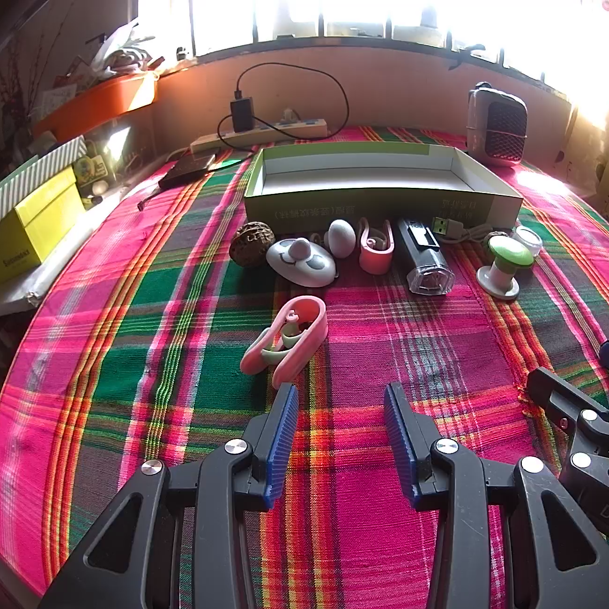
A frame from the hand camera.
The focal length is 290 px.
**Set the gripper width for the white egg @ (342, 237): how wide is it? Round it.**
about 2 cm

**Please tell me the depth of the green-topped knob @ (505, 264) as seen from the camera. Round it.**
about 16 cm

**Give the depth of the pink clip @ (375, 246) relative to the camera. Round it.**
about 19 cm

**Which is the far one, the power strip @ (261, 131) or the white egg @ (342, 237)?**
the power strip

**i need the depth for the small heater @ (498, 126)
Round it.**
about 32 cm

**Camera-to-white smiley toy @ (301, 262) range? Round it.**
about 16 cm

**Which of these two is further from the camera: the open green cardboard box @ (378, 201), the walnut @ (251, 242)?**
the open green cardboard box

